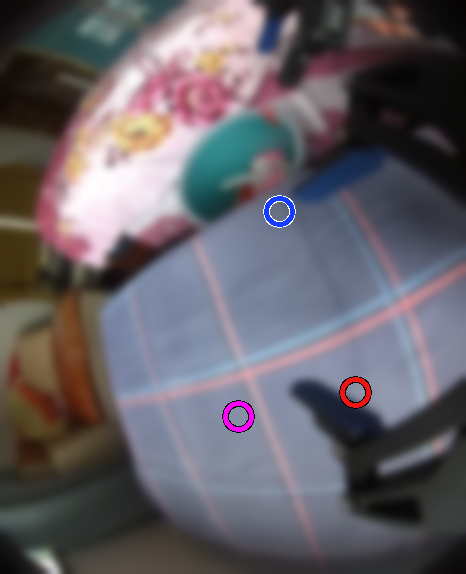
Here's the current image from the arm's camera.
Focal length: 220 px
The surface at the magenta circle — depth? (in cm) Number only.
21.2

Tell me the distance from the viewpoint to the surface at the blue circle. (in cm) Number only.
19.8

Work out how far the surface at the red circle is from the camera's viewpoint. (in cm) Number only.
15.1

